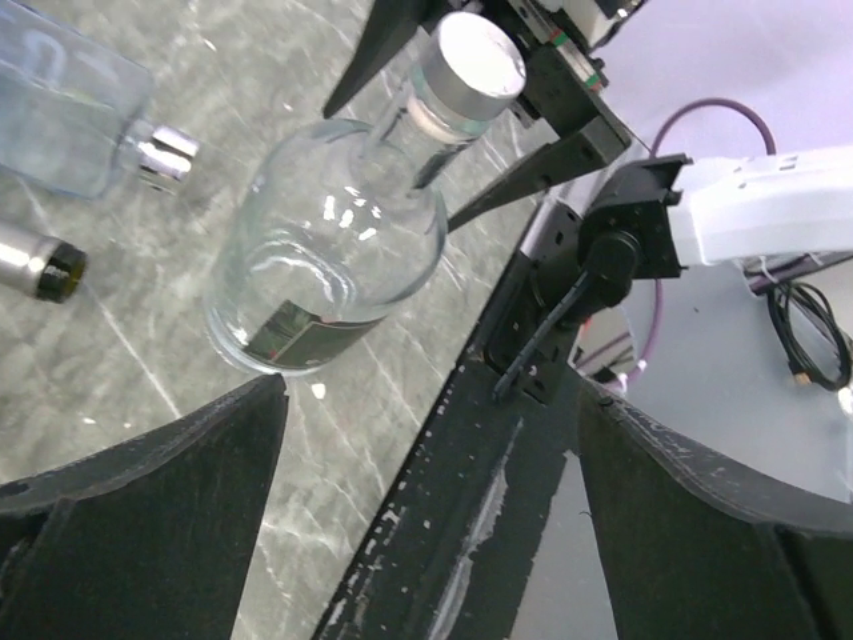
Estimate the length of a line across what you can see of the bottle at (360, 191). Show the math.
Actual span ≈ 8.2 cm
Edges: (307, 126), (429, 275)
Span in pixels = √((429 - 307)² + (275 - 126)²) = 193 px
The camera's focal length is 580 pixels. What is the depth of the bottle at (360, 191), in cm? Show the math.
Distance = focal length × actual span / span in pixels = 580 × 8.2 / 193 = 24.6 cm
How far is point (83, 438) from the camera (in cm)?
29.1
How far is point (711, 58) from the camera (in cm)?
58.5
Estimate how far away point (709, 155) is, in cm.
66.2
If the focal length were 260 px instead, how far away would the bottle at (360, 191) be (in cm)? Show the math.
Distance = focal length × actual span / span in pixels = 260 × 8.2 / 193 = 11.0 cm
